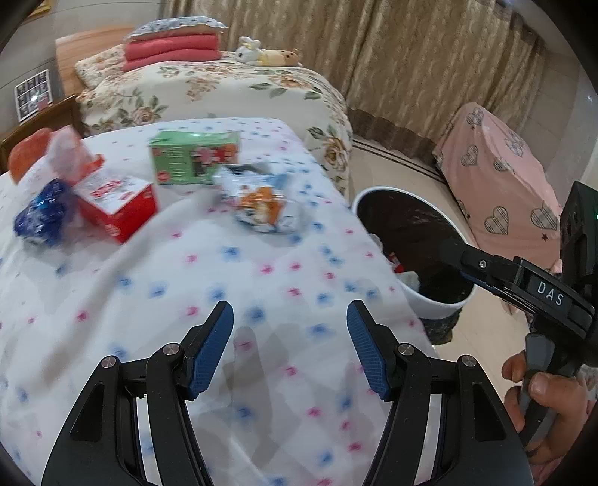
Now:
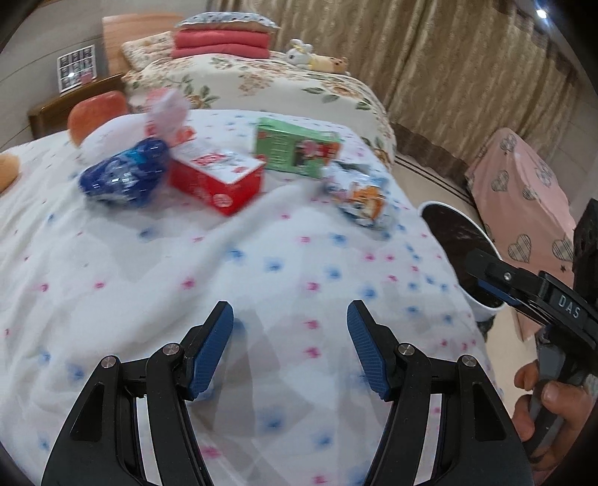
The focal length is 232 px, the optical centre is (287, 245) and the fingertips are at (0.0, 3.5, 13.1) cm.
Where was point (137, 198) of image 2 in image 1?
[48, 238]
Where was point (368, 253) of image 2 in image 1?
[265, 265]
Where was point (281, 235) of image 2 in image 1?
[169, 256]
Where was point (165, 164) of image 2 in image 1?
[65, 203]
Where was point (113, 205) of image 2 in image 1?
[40, 244]
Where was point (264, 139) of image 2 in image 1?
[160, 155]
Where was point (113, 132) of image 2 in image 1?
[36, 175]
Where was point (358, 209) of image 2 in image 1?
[250, 215]
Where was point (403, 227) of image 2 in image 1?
[321, 226]
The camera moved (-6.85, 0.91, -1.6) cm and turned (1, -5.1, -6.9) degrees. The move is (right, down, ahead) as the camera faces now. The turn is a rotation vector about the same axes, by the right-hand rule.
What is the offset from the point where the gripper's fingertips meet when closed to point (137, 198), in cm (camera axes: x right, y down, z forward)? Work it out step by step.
In image 1: (48, 238)
Lens distortion: too large to triangulate
Depth ≈ 13.9 cm
Right of the camera ≈ -10.9 cm
Down from the camera ≈ -3.5 cm
Offset = (right, down, depth) − fingertips = (-10.9, -3.5, 13.9) − (0.0, 3.5, 13.1) = (-10.9, -7.0, 0.8) cm
Between the fingers? no
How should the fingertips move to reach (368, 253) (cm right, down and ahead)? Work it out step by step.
In image 1: (265, 265)
Lens distortion: small
Corrected for the turn = (265, 265) rotated by (-1, 5.1, 6.9) degrees = (283, 267)
Parallax in x = 283 − 368 = -85 px
Pixels from centre = 283 − 287 = -4 px
Depth = (focal length × move right − pixels from centre × move ahead) / parallax = (232 × (-6.85) − (-4) × (-1.6)) / (-85) = (-1589.2 − 6.4) / (-85) = -1595.6 / (-85) = 18.8 cm
Right of the camera ≈ 6.8 cm
Down from the camera ≈ 0.7 cm
Offset = (right, down, depth) − fingertips = (6.8, 0.7, 18.8) − (0.0, 3.5, 13.1) = (6.8, -2.8, 5.7) cm
Between the fingers? no
